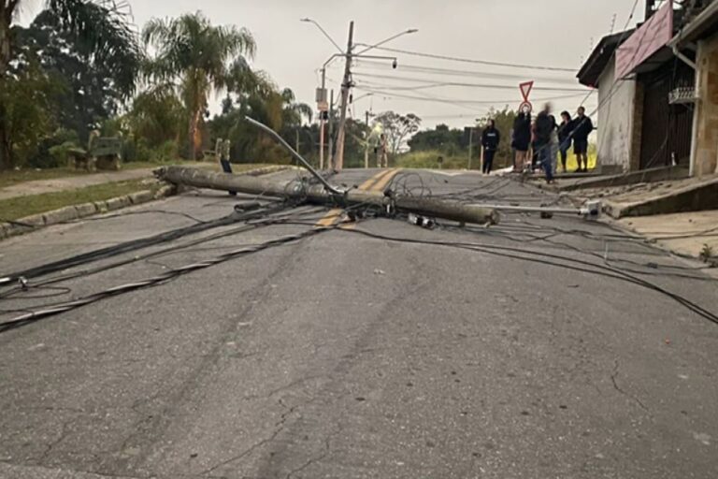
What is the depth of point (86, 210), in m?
11.305
